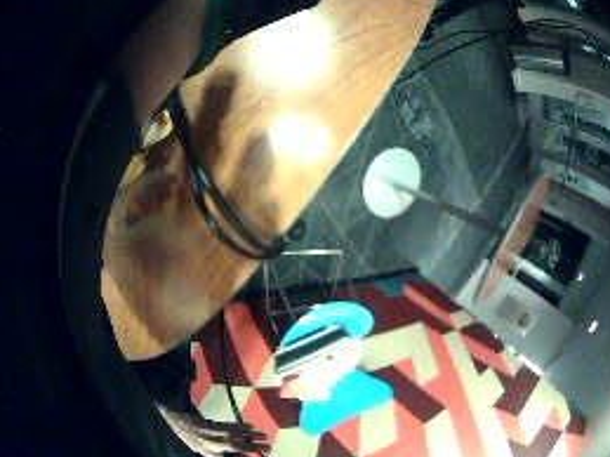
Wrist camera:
> How far does the camera sit from point 206,140? Use centimetres.
9.0 cm or so.
> For this image, determine the depth of point 361,389. Use centimetres.
Point 361,389 sits about 67.4 cm away.
> From the camera's point of view, which is nearer: point 321,109 or point 380,126?
Point 321,109 is nearer the lens.
> For this image, determine the depth of point 385,116. Use centimetres.
Maybe 108.1 cm.
> So how far away from us is point 213,137 in this picture? Use centimetres.
It's roughly 9.0 cm from the lens.
> depth from camera for point 203,123
Use centimetres.
I'd say 8.6 cm.
